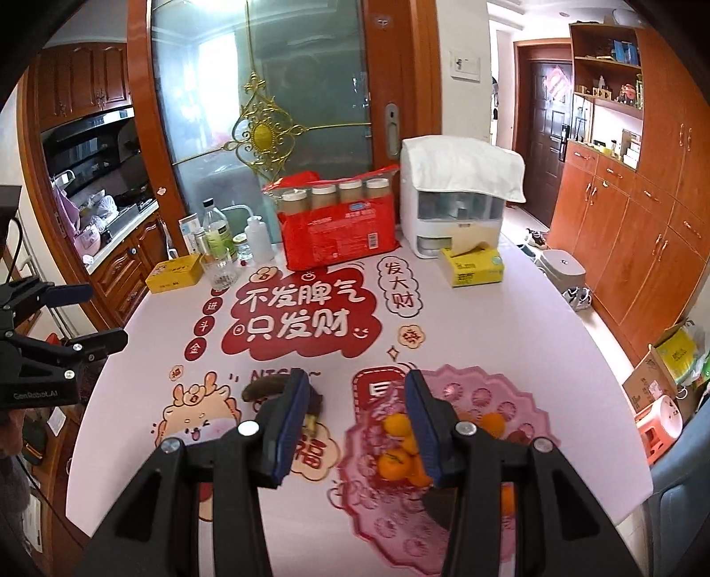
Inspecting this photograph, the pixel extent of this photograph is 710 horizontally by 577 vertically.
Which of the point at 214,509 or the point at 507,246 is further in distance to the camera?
the point at 507,246

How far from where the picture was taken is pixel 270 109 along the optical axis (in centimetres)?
55.5

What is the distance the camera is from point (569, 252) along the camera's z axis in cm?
161.7

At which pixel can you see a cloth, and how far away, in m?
(464, 167), 0.496 m

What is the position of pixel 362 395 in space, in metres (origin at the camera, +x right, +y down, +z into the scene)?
(0.011, 0.139, 0.403)

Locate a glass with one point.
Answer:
[220,268]

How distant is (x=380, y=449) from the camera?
1.008 feet

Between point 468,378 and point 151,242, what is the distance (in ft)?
6.605

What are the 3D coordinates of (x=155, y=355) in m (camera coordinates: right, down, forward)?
(-0.448, 0.111, 0.479)

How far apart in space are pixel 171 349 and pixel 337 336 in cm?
37.5

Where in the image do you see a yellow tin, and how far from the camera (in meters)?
[173,275], 0.637 meters

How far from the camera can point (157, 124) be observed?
488 millimetres

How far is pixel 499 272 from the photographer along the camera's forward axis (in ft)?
1.815

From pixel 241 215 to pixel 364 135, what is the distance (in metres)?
0.410

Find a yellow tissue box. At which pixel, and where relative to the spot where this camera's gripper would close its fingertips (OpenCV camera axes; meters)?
[475,266], offset (0.261, -0.122, 0.419)

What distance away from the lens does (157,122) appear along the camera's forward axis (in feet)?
1.586

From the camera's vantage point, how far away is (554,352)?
16.41 inches

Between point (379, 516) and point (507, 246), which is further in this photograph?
point (507, 246)

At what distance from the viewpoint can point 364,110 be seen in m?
0.586

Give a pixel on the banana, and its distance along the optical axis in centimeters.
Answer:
(266,388), 39.5 centimeters

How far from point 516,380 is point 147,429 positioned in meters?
0.662
